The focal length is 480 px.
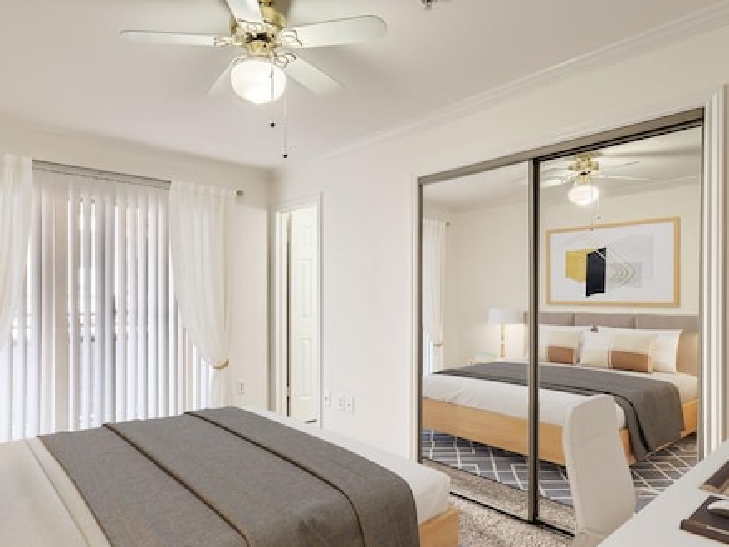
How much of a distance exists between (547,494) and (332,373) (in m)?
1.83

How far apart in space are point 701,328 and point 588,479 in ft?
3.55

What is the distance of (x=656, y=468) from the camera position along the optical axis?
248 centimetres

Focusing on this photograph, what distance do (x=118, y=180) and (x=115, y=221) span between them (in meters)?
0.34

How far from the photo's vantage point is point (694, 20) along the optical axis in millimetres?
2335

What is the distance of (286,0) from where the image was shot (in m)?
1.99

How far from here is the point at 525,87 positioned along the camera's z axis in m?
2.92

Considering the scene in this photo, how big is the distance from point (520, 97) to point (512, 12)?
0.83 metres

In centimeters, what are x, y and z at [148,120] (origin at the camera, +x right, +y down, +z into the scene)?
(-149, -104, 319)

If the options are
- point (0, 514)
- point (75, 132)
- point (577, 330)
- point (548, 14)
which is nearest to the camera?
point (0, 514)

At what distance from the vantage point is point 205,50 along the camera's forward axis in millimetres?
2334

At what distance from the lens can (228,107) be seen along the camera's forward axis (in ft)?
10.0

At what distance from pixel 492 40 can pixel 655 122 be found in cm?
87

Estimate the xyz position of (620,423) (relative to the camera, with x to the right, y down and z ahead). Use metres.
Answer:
(1.25, 0.75, 2.50)

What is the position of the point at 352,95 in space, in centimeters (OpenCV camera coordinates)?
(-9, -107, 298)

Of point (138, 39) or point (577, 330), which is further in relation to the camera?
point (577, 330)

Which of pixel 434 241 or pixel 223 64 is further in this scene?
pixel 434 241

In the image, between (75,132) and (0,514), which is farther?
(75,132)

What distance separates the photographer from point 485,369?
3.17 m

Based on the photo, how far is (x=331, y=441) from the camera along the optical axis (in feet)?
7.68

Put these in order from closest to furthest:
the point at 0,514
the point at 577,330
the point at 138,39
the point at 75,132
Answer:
the point at 0,514, the point at 138,39, the point at 577,330, the point at 75,132

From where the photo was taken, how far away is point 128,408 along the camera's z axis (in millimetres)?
3664

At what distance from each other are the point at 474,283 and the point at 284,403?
2450 millimetres
